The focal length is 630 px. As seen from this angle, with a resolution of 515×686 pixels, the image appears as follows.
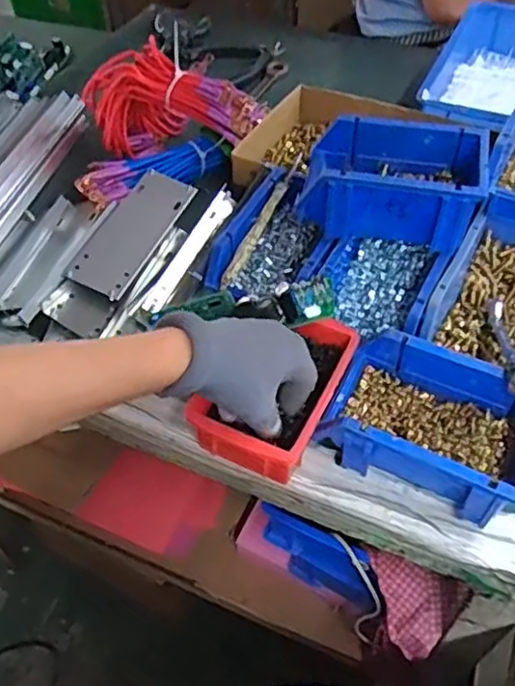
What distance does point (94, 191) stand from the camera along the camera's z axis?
713 mm

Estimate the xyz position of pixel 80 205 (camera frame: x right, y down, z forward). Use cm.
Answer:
(-20.5, -15.9, 72.6)

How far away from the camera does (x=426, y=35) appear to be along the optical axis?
3.750 ft

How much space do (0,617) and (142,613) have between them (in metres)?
0.27

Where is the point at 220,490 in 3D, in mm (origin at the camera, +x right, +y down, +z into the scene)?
(-53, 210, 894)

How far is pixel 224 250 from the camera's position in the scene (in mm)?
605

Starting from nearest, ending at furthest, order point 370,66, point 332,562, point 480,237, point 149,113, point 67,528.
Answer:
point 480,237, point 332,562, point 149,113, point 67,528, point 370,66

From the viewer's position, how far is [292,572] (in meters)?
0.82

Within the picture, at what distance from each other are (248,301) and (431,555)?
250 mm

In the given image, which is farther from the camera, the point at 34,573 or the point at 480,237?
the point at 34,573

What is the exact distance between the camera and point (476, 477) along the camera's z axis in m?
0.44

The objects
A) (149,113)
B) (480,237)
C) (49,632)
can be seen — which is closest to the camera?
(480,237)

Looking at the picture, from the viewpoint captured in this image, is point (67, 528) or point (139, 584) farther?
point (139, 584)

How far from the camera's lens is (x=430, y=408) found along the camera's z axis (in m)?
0.53

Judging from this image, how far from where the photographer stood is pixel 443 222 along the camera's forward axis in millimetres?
545

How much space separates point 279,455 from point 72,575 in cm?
90.8

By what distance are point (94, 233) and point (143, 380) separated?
313mm

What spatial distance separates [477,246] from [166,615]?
0.92 meters

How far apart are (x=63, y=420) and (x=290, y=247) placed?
35.0 centimetres

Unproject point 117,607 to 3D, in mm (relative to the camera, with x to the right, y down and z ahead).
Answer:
(-268, 506, 1196)

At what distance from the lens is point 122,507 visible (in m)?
0.90

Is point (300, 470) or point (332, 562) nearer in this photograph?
point (300, 470)

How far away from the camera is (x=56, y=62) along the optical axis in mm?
1076
